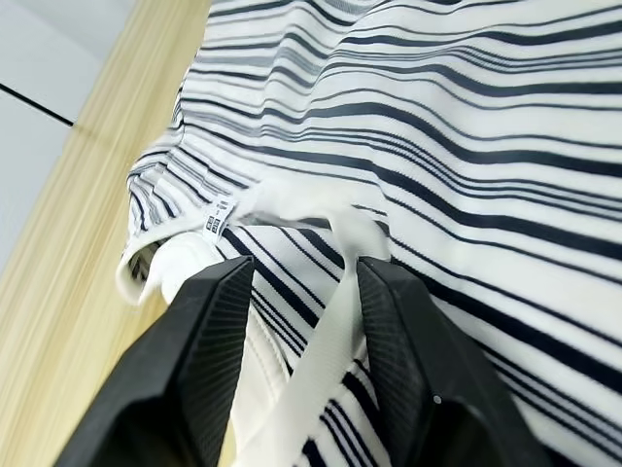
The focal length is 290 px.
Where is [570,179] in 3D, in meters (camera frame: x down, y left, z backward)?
(-0.019, -0.069, -0.078)

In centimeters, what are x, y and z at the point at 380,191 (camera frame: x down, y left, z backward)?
(-2.2, -2.5, -10.8)

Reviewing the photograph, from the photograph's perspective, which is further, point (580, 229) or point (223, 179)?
point (223, 179)

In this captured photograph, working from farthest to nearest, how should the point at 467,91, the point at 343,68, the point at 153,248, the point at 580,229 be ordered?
the point at 153,248
the point at 343,68
the point at 467,91
the point at 580,229

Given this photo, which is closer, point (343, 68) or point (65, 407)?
point (343, 68)

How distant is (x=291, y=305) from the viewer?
11.4 cm

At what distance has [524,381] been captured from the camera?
7.1 cm

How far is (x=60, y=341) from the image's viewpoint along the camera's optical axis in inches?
10.07

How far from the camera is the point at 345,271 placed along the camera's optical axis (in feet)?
0.32

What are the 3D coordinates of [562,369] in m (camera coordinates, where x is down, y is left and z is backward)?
(0.027, -0.058, -0.068)

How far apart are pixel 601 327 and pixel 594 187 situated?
3.5 centimetres

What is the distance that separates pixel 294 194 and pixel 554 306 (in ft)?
0.30

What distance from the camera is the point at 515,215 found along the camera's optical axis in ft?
0.27

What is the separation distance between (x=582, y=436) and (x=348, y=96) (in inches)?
5.21

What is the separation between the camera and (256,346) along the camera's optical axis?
11.4 centimetres

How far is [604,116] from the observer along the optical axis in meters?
0.08

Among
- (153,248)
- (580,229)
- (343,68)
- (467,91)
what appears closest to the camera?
(580,229)

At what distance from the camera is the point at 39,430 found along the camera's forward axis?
0.735 feet

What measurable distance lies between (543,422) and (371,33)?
0.504 feet

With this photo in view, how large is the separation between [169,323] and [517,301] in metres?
0.09

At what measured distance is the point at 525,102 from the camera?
0.09 meters

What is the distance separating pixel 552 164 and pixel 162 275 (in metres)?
0.17

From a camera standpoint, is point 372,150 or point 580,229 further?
point 372,150
